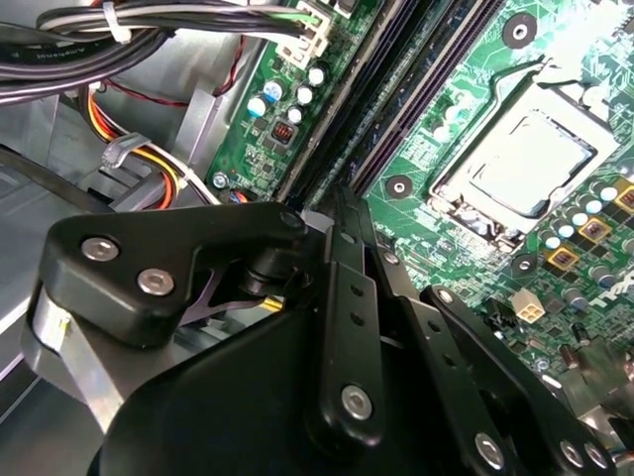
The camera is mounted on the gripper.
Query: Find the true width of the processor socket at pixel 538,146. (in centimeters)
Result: 6.6
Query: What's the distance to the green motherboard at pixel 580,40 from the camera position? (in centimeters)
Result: 14.2
